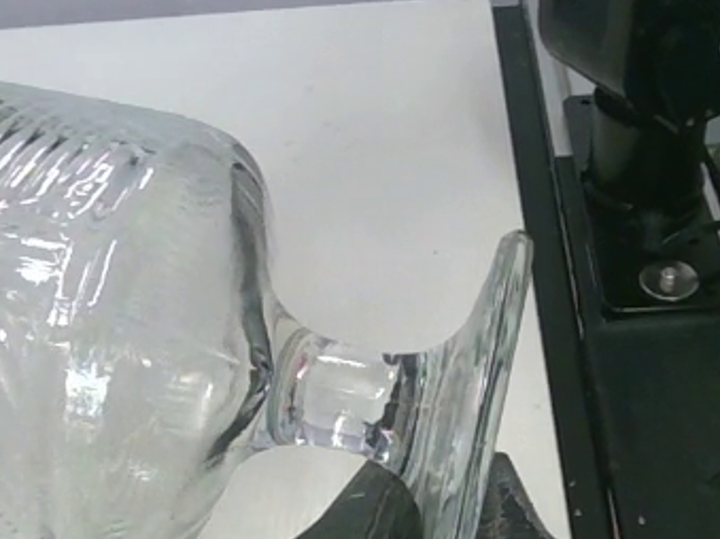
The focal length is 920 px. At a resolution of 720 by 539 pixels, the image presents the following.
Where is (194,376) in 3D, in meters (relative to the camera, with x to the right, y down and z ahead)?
(-0.020, 0.013, 0.116)

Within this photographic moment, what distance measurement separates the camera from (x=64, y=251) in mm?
111

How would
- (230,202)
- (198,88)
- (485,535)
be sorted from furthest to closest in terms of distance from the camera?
(198,88)
(230,202)
(485,535)

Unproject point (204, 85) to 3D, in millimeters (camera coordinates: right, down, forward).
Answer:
(-104, -125, 672)

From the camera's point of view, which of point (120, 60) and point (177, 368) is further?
point (120, 60)

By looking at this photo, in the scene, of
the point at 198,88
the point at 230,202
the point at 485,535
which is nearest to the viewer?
the point at 485,535

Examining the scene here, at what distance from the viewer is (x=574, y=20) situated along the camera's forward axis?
43.2 cm

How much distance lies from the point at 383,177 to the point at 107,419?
463 millimetres

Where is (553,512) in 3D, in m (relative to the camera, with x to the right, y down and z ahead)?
(0.082, 0.103, 0.376)

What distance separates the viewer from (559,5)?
0.438 m

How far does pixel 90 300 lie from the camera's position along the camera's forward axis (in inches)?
4.34

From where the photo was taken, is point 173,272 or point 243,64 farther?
point 243,64

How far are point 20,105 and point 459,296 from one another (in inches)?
14.51

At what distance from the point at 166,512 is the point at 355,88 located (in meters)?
0.552

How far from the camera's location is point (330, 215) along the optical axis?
0.546 m

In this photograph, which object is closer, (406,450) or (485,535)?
(485,535)

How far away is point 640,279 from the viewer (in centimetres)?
45.9

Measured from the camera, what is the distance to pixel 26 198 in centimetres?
11.5

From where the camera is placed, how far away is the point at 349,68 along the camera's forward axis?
0.668 m

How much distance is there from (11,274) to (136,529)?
0.111ft

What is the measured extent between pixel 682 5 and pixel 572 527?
0.232 m

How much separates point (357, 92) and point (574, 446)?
0.327 m

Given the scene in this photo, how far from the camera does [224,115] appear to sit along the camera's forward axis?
63.7 cm
